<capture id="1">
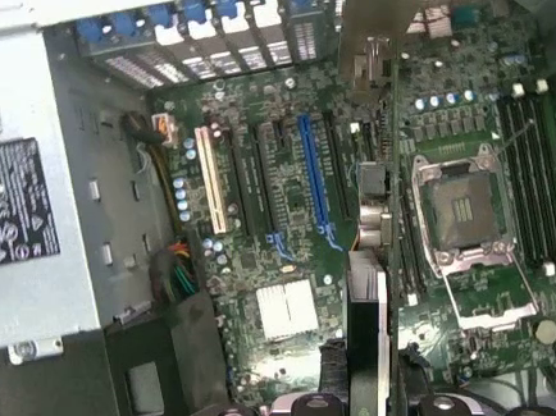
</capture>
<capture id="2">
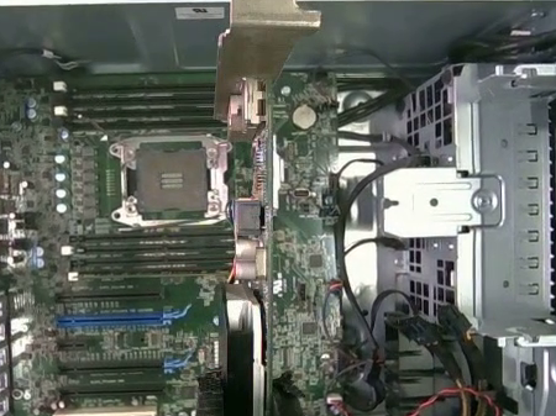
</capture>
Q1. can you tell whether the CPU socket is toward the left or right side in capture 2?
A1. left

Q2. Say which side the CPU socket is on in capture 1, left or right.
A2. right

